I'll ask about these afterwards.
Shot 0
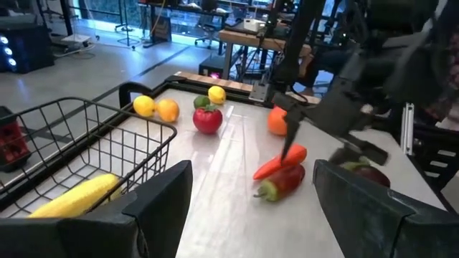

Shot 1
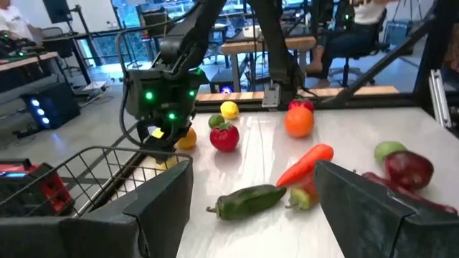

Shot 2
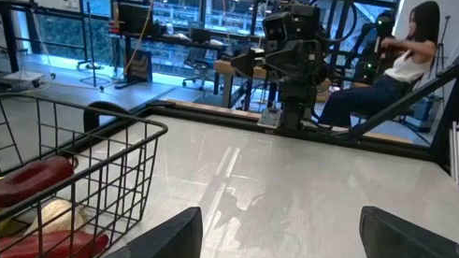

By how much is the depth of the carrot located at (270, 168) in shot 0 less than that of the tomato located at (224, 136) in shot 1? 87 millimeters.
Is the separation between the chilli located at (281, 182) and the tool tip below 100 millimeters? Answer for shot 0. No.
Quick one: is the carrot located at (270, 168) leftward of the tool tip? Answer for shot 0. No.
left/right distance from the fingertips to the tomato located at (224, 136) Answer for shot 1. Left by 30 millimeters.
